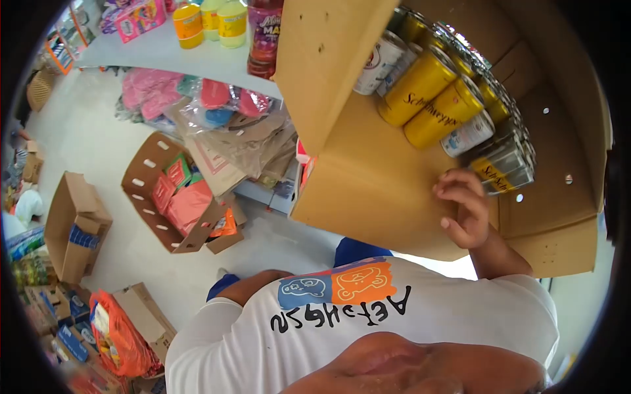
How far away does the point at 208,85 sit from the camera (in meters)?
0.421

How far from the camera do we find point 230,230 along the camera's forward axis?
0.770 metres

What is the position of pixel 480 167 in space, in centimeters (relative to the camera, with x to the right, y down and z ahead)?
(28.4, -4.8, 25.1)

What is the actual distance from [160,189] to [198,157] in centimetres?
36.9

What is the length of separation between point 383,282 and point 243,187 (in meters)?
0.799

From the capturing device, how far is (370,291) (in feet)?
0.720

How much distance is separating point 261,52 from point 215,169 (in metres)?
0.396

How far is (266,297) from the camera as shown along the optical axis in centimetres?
24.0

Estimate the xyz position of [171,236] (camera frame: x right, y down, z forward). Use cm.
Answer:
(-53.6, 15.4, 62.0)

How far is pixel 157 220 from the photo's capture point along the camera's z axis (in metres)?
0.627

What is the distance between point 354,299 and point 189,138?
0.593 meters

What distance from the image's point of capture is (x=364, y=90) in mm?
264

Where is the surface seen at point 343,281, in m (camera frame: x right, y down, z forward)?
(0.041, 0.114, 0.248)

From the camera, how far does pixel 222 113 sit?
0.446m

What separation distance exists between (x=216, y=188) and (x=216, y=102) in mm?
239

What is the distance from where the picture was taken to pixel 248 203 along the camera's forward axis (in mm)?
961

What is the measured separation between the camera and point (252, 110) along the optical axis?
1.536 ft
